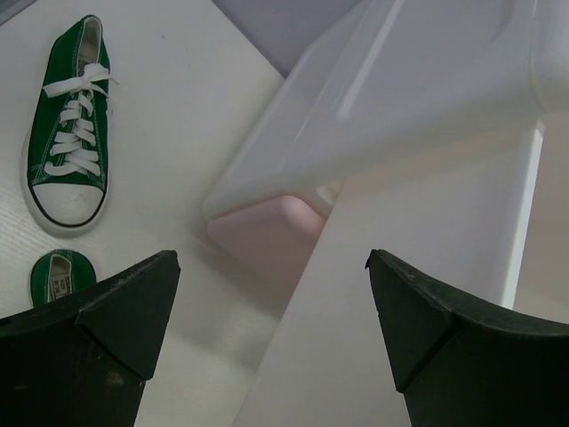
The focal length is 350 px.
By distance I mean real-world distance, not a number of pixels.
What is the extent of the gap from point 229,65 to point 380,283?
1.882ft

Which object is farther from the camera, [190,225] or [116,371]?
[190,225]

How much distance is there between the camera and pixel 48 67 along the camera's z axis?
40.9 centimetres

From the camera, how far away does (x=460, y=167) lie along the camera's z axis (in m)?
0.194

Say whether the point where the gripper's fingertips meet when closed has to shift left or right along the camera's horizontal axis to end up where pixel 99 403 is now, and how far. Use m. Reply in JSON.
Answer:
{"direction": "left", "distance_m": 0.042}

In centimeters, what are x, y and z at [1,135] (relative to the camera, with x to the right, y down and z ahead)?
(-33.0, -9.6, 39.7)

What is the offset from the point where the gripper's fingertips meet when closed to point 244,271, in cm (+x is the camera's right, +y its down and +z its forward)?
(-6.3, 7.0, 41.7)

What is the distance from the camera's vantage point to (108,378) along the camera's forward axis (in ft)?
0.303

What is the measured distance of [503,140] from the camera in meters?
0.179

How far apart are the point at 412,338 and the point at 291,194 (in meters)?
0.216

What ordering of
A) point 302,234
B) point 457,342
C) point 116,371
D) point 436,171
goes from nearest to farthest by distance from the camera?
1. point 457,342
2. point 116,371
3. point 436,171
4. point 302,234

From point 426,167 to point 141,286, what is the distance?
182 millimetres

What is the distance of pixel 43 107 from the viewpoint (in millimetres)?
396

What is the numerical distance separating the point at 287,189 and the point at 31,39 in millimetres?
395

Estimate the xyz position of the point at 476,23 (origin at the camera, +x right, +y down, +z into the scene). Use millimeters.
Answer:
(120, -123, 218)

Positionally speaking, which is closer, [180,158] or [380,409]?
[380,409]

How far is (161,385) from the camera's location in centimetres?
46.3

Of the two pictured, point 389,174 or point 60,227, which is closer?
point 389,174

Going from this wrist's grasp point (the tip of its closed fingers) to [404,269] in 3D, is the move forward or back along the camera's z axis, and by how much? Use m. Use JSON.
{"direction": "back", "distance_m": 0.033}

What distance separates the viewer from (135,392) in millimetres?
108

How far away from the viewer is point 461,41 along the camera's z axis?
0.217m

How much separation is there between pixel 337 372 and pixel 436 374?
0.117 meters

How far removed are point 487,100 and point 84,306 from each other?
0.628ft

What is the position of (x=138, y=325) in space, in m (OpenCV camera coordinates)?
(-0.047, 0.034, 0.110)

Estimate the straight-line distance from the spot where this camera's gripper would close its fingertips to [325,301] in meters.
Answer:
0.100

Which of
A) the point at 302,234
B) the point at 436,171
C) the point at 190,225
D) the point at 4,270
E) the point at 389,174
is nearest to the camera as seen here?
the point at 436,171

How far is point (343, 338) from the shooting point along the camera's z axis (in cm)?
20.3
